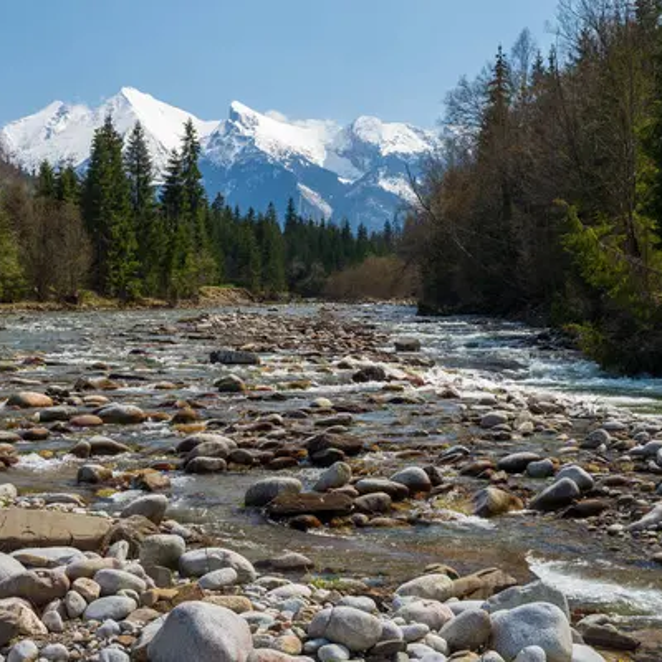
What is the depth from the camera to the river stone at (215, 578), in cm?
472.7
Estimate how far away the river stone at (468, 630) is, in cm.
384.2
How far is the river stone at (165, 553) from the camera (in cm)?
514.8
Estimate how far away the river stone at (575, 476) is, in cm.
727.7
